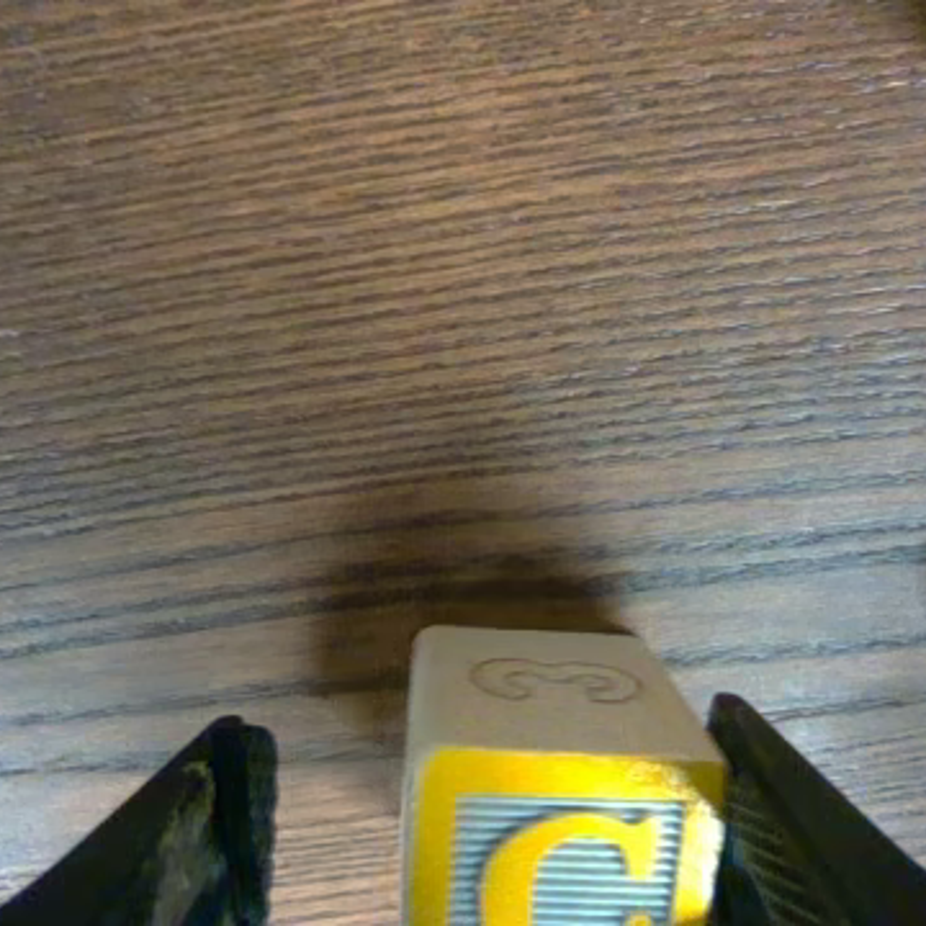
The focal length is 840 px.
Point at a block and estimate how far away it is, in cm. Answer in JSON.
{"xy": [567, 772], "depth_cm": 7.7}
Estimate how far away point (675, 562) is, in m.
0.106
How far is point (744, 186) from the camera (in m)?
0.098
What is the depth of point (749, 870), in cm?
8.1
